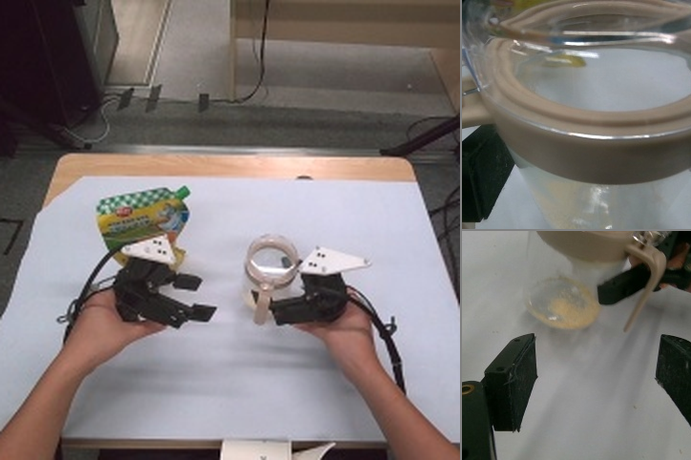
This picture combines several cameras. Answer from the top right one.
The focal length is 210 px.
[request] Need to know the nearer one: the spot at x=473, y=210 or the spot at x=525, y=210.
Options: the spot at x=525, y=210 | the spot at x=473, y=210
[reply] the spot at x=473, y=210
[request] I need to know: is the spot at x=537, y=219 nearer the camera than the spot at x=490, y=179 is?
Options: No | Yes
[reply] No
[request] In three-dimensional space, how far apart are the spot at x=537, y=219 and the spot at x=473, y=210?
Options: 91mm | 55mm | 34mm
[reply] 91mm
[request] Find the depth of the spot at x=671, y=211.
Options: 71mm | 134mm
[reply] 134mm
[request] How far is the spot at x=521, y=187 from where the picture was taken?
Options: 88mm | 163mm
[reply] 163mm
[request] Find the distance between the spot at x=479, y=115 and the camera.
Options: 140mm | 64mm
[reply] 64mm
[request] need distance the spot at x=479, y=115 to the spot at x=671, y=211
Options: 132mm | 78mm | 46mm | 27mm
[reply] 132mm
